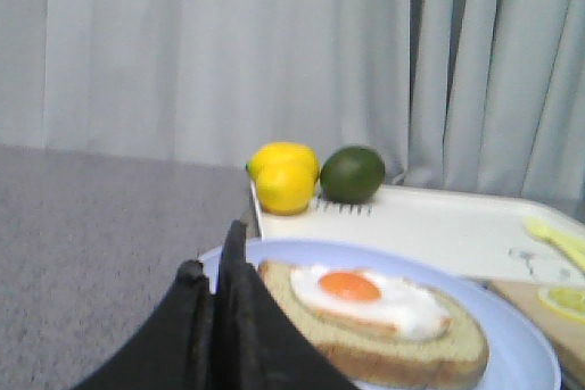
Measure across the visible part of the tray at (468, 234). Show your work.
Physical size ≈ 30.9 cm
Edge pixels: (255, 213), (544, 243)
Size in pixels = √((544 − 255)² + (243 − 213)²) = 291 px
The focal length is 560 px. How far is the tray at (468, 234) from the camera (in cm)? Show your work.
Distance = focal length × physical size ÷ size in pixels = 560 × 30.9 ÷ 291 = 59.5 cm
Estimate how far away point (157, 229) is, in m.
0.535
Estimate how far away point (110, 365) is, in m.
0.078
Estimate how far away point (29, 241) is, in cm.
47.8
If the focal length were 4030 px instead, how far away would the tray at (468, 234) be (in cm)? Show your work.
Distance = focal length × physical size ÷ size in pixels = 4030 × 30.9 ÷ 291 = 427.9 cm
